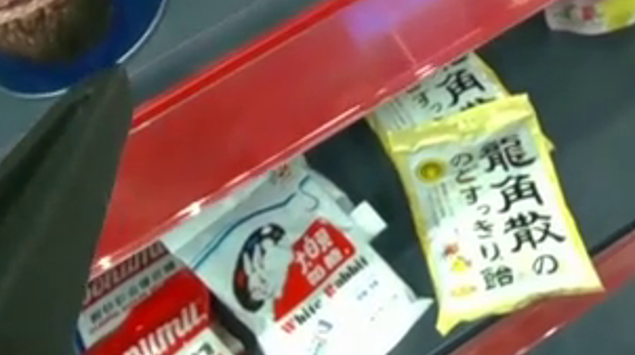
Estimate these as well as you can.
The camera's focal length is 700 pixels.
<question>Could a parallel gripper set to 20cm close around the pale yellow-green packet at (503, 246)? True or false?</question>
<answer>true</answer>
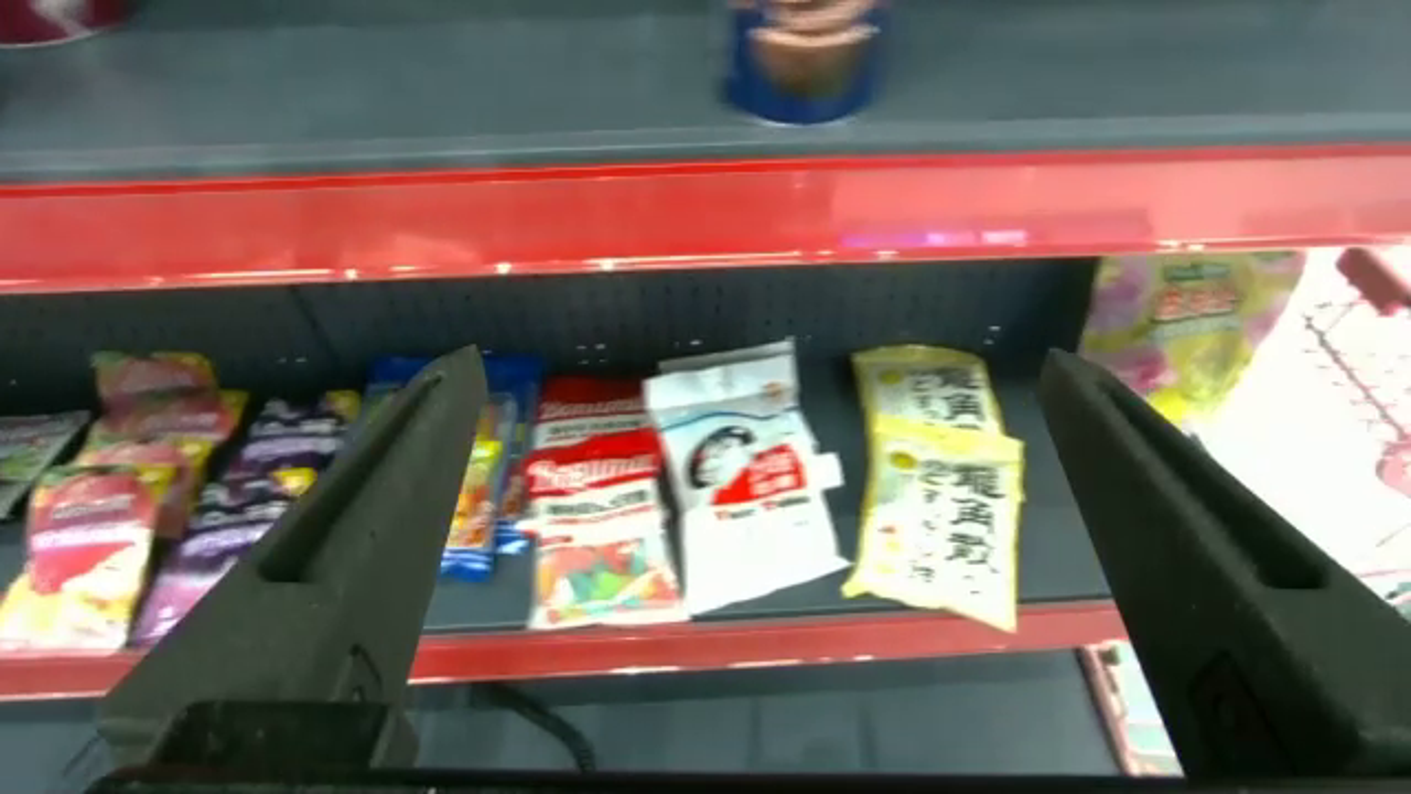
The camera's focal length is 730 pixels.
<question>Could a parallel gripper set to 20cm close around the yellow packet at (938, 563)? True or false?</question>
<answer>true</answer>
